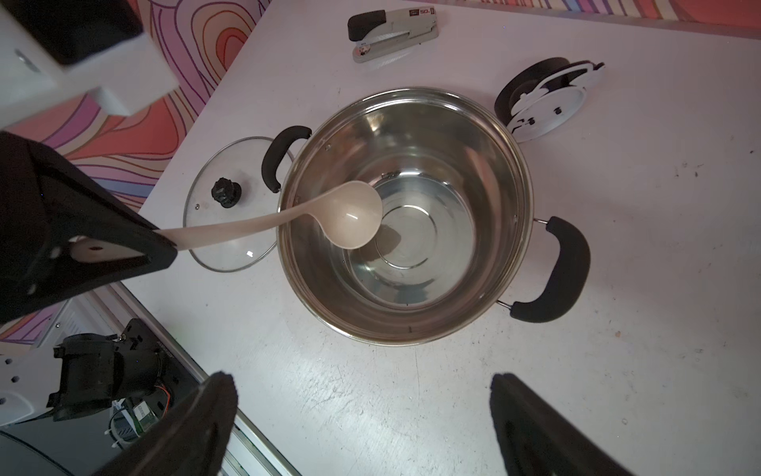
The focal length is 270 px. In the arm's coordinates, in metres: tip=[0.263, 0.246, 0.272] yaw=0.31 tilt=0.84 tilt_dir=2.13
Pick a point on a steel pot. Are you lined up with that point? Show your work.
Steel pot: pixel (416, 141)
Going straight down, the gripper lands at: (424, 353)
Error right in the image ~ 0.012 m (as if seen from straight overhead; perspective puts the point's pixel left of the landing spot)
Error up in the image ~ 0.243 m
Image right, in the arm's axes = (cos(yaw), sin(yaw)) = (cos(0.31), sin(0.31)) = (0.952, 0.305)
Image up, in the arm's axes = (-sin(yaw), cos(yaw)) = (-0.305, 0.952)
Move = error right * image right + error up * image up = 0.012 * (0.952, 0.305) + 0.243 * (-0.305, 0.952) = (-0.063, 0.235) m
New position = tip + move = (0.263, 0.246) + (-0.063, 0.235) = (0.200, 0.481) m
Distance to move = sqrt((-0.063)**2 + 0.235**2) = 0.243 m
Lined up (within 0.02 m)? 0.243 >= 0.02, so no
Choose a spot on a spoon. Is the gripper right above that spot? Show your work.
Spoon: pixel (347, 210)
Going straight down, the gripper lands at: (424, 353)
Error right in the image ~ -0.078 m
Error up in the image ~ 0.158 m
Image right, in the arm's axes = (cos(yaw), sin(yaw)) = (cos(0.31), sin(0.31)) = (0.952, 0.305)
Image up, in the arm's axes = (-sin(yaw), cos(yaw)) = (-0.305, 0.952)
Move = error right * image right + error up * image up = -0.078 * (0.952, 0.305) + 0.158 * (-0.305, 0.952) = (-0.122, 0.127) m
New position = tip + move = (0.263, 0.246) + (-0.122, 0.127) = (0.141, 0.373) m
Distance to move = sqrt((-0.122)**2 + 0.127**2) = 0.176 m
Lined up (within 0.02 m)? 0.176 >= 0.02, so no
